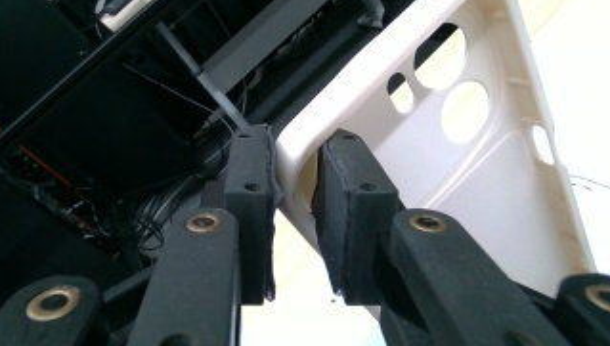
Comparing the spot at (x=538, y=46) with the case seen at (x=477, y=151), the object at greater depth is the spot at (x=538, y=46).
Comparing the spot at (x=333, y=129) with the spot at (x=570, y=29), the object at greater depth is the spot at (x=570, y=29).
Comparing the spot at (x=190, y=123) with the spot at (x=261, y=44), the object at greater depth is the spot at (x=190, y=123).
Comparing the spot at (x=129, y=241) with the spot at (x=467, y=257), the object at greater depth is the spot at (x=129, y=241).
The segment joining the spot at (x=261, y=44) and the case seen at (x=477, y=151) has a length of 148.6 centimeters.
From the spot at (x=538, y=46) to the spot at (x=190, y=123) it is 161.3 centimeters.
